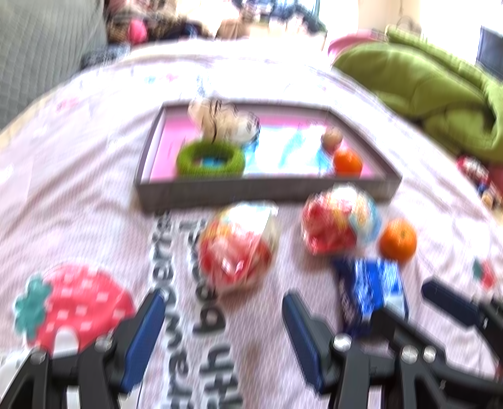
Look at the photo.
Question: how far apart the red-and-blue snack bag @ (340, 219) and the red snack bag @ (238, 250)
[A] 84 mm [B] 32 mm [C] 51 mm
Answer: [A] 84 mm

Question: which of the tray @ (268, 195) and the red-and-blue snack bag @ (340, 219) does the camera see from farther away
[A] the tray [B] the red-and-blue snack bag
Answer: [A] the tray

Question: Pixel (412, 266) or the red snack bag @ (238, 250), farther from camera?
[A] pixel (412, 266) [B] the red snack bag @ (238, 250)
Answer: [A] pixel (412, 266)

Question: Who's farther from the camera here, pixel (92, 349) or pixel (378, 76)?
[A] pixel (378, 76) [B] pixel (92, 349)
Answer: [A] pixel (378, 76)

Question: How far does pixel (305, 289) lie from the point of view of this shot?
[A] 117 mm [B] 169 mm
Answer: [B] 169 mm

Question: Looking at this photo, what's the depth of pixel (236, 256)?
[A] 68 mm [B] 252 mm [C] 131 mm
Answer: [C] 131 mm

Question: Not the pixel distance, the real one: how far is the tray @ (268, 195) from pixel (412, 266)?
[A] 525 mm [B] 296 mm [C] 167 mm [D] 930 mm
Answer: [C] 167 mm

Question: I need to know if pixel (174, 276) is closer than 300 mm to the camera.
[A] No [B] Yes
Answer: [B] Yes

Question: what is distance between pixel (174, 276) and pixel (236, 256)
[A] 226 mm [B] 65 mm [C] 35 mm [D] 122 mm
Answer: [B] 65 mm

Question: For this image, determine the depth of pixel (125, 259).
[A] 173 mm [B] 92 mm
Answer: [A] 173 mm

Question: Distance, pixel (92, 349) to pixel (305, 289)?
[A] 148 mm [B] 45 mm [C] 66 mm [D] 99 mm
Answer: [A] 148 mm

